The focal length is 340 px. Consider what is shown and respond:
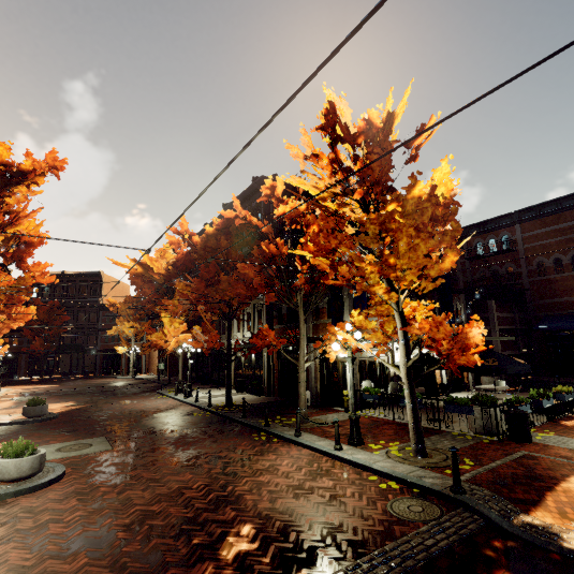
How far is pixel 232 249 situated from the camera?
17136mm

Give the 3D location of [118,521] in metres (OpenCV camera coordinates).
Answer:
(-3.17, 4.41, 6.42)

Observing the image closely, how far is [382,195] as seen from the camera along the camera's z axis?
9.09 meters

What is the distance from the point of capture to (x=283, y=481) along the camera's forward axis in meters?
8.17

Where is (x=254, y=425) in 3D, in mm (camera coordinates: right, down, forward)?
(-1270, 5415, 13429)

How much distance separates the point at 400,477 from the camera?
308 inches

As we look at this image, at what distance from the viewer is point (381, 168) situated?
8.60 m

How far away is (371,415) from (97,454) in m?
10.4

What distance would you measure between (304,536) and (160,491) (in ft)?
12.3

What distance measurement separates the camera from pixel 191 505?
701 centimetres

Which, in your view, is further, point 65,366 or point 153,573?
point 65,366

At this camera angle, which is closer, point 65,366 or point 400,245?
point 400,245

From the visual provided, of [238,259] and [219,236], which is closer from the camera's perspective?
[219,236]

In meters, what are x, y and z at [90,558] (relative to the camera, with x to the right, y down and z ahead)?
(-3.05, 4.22, 5.31)

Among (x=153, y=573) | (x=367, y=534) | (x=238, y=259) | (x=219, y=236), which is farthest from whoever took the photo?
(x=238, y=259)

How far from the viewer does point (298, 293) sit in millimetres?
14590

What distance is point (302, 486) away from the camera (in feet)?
25.7

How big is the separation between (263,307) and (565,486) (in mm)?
17050

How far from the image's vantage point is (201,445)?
447 inches

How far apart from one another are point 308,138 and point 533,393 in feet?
38.1

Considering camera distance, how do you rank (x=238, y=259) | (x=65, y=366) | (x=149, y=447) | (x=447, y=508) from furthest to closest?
(x=65, y=366) → (x=238, y=259) → (x=149, y=447) → (x=447, y=508)

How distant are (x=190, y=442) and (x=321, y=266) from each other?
751 cm

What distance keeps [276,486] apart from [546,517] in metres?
5.19
